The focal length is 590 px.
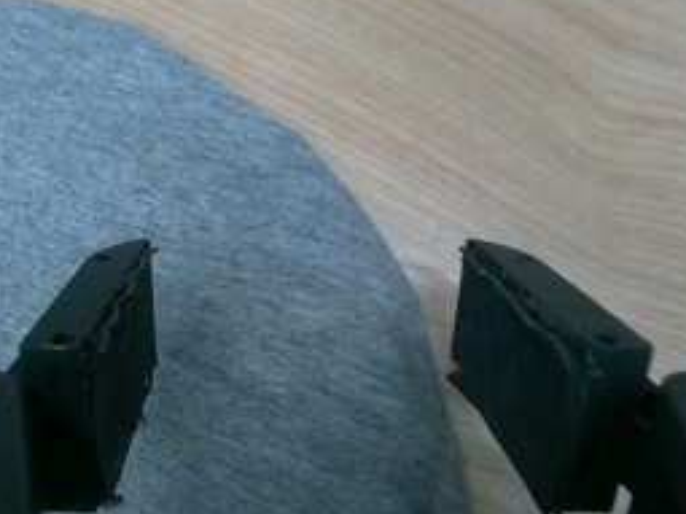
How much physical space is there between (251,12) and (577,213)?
0.084 metres

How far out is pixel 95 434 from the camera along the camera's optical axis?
66 millimetres

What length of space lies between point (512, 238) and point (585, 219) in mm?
15

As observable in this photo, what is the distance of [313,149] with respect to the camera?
126mm

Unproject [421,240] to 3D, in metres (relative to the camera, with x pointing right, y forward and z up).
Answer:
(0.015, 0.123, 0.003)

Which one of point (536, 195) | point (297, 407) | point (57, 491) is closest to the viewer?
point (57, 491)

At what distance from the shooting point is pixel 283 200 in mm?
115

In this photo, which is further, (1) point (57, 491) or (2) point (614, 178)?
(2) point (614, 178)

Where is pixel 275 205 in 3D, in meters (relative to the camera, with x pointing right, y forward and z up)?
(-0.014, 0.114, 0.010)

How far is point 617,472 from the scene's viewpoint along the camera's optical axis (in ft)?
0.245

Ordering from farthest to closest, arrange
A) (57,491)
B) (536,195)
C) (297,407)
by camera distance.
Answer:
(536,195), (297,407), (57,491)

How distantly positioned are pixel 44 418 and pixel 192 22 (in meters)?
0.100

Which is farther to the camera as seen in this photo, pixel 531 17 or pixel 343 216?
pixel 531 17

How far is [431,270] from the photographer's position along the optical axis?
0.399 ft

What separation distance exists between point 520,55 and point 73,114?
3.88 inches

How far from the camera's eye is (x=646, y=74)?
13.5 cm

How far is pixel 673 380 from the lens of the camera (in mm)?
70

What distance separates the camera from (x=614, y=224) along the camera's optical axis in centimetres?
12.7

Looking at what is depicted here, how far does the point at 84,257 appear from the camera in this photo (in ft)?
0.371

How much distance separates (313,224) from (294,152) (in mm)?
16

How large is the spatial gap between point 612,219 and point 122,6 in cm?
11.8

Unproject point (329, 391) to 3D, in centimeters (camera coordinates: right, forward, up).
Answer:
(-0.3, 10.7, -2.4)

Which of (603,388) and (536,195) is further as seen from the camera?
(536,195)
